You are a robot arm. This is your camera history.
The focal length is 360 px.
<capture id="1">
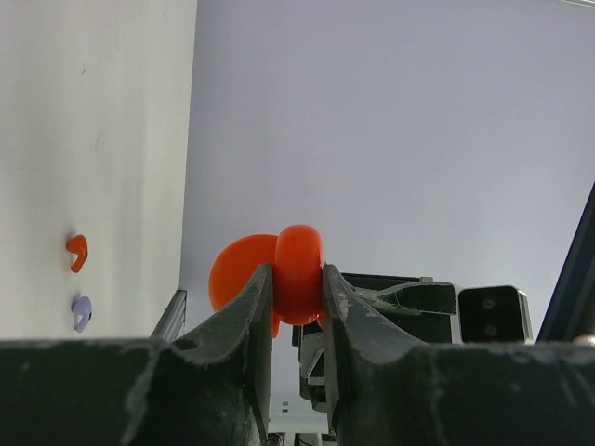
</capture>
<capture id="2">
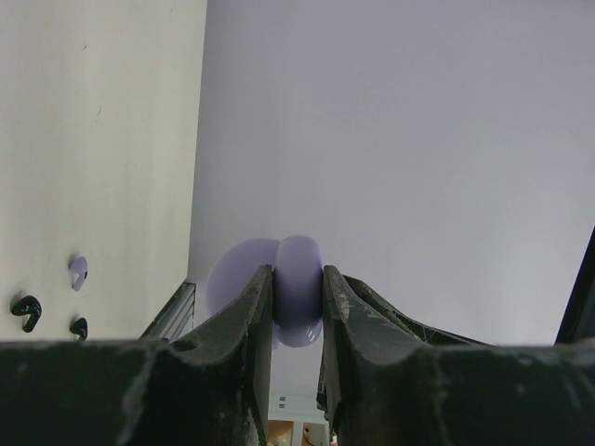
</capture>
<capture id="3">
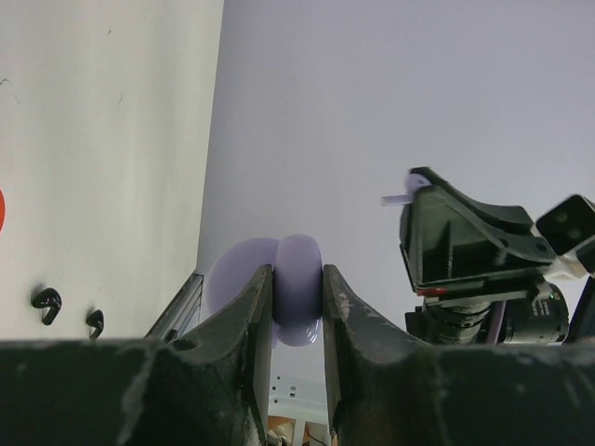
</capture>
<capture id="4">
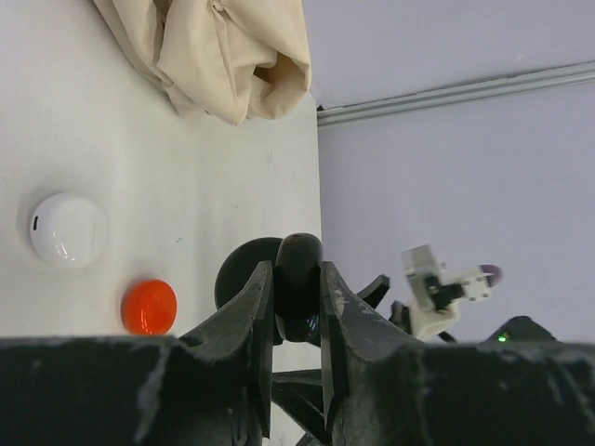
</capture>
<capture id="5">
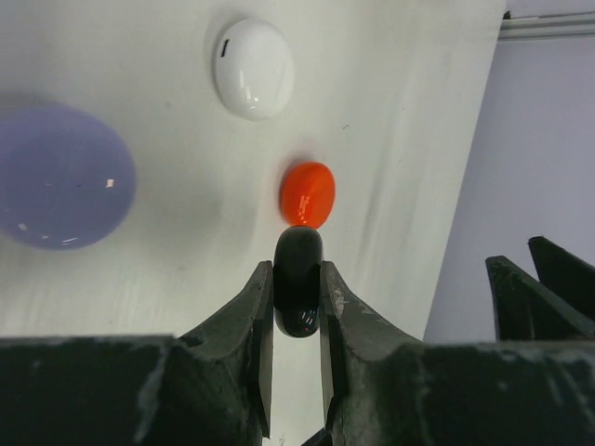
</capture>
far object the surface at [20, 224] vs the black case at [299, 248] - the black case at [299, 248]
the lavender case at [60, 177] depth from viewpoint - 12 cm
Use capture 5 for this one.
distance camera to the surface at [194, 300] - 20 cm
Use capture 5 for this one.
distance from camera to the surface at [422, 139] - 46 cm
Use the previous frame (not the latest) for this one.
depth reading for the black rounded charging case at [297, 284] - 14 cm
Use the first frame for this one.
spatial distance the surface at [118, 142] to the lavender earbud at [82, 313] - 16 cm
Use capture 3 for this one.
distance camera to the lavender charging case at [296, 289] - 14 cm
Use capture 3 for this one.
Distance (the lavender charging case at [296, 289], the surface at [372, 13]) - 72 cm
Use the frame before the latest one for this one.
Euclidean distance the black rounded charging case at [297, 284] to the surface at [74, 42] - 25 cm
